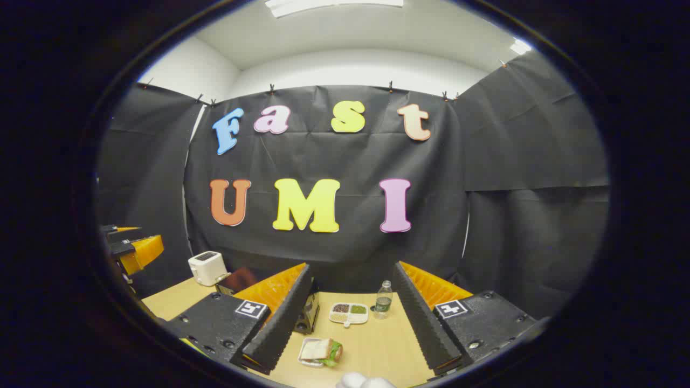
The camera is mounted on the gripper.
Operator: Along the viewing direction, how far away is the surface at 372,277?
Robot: 815 mm
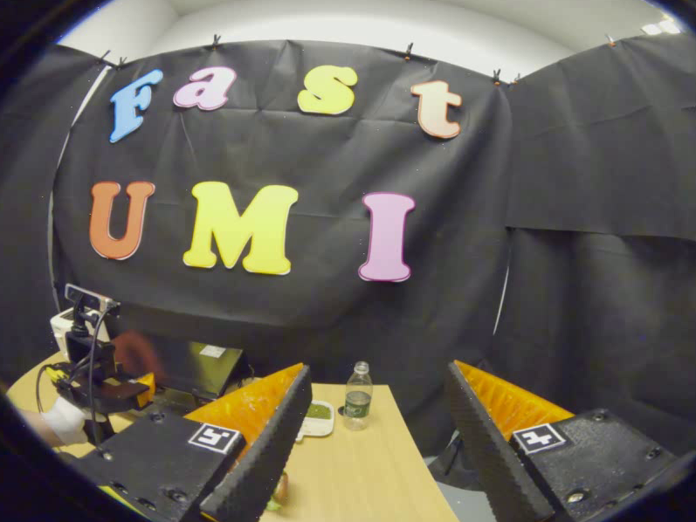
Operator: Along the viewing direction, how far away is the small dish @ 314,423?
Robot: 564 mm
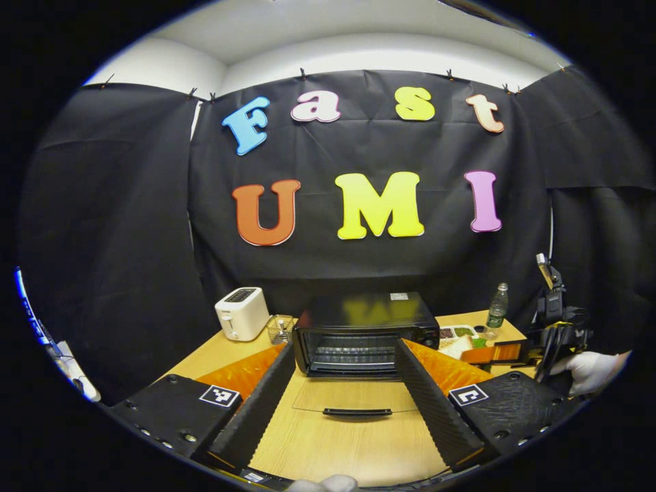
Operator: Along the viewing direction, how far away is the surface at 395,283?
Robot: 766 mm
